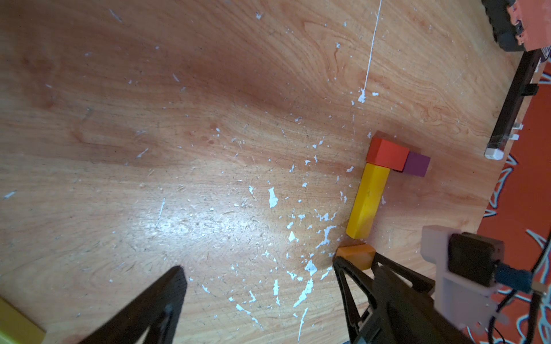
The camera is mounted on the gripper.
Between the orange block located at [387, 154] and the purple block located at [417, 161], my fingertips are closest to the orange block.
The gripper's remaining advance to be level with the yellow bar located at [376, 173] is fourteen centimetres.
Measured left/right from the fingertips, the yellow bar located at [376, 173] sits twelve centimetres right.
